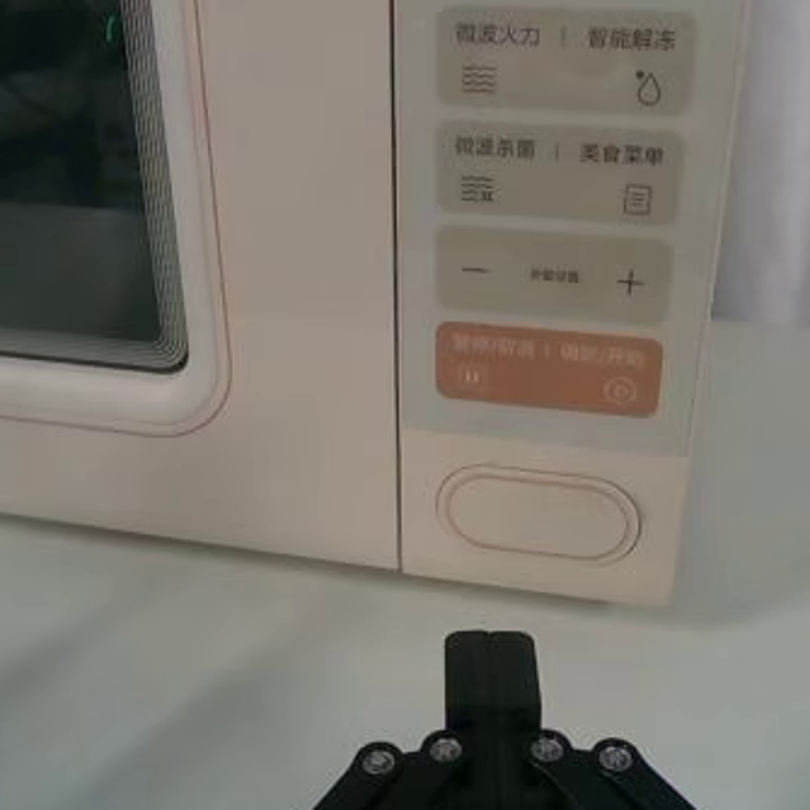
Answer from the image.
Q: length the button please
(Unit: cm) Roughly is fine. Write numbers in words.
A: Six centimetres.
Q: What's the distance from my viewpoint to the button? (Unit: cm) Roughly is fine. Write numbers in words.
A: Twenty-seven centimetres.
